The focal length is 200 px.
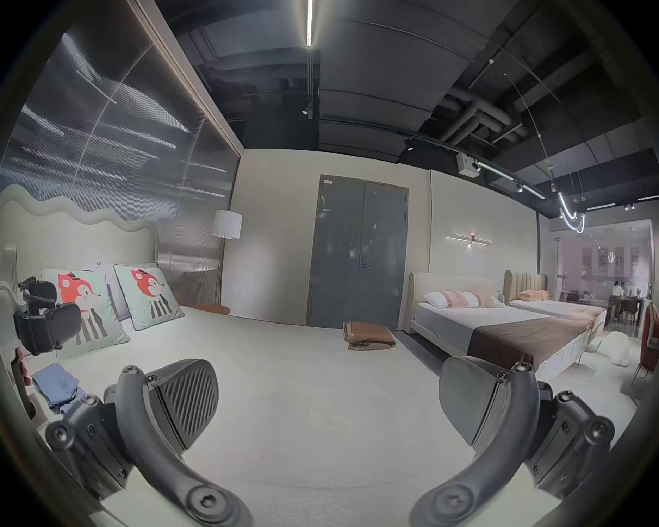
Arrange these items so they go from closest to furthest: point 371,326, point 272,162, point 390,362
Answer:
point 390,362
point 371,326
point 272,162

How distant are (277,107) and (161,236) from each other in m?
3.06

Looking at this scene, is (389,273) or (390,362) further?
(389,273)

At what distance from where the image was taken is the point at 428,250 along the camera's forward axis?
9.933ft

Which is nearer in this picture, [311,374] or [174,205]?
[311,374]

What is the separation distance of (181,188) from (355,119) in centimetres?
219.8

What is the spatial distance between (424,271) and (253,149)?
350.8 centimetres

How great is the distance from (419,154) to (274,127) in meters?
2.63

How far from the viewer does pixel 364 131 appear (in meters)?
2.33

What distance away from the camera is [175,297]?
67.94 inches

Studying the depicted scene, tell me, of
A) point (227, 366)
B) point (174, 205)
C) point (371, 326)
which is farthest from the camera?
point (174, 205)

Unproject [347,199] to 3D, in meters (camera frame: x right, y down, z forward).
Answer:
(0.280, -0.989, 2.967)

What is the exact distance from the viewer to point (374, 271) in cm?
299.2

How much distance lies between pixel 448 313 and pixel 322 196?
7.878 feet

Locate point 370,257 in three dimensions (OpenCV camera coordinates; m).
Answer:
(0.617, -0.085, 2.988)

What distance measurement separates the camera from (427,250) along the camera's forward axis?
119.20 inches

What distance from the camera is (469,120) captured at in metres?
2.18

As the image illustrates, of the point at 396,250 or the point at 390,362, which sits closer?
the point at 390,362

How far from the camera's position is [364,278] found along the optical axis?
2.98 m

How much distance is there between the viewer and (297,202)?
2.92 meters

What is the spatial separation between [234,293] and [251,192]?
5.231 ft

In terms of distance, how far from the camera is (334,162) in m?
2.95

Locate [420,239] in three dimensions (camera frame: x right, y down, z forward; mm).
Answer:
(1465, -387, 3022)
